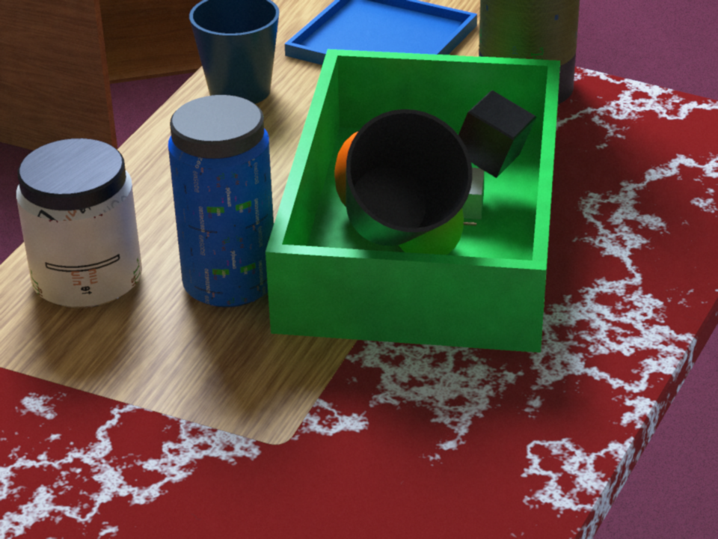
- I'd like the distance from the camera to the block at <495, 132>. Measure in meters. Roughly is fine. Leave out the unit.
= 1.3
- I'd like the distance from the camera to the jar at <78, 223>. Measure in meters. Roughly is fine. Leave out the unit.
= 1.2
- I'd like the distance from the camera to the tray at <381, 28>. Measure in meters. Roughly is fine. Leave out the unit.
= 1.6
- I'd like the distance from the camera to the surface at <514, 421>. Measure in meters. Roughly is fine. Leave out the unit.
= 1.1
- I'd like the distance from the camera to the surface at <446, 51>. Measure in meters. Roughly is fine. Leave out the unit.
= 1.5
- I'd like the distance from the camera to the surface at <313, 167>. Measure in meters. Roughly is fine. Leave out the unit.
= 1.3
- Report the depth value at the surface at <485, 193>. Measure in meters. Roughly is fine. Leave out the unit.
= 1.3
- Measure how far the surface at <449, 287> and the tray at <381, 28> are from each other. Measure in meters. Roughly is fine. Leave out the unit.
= 0.5
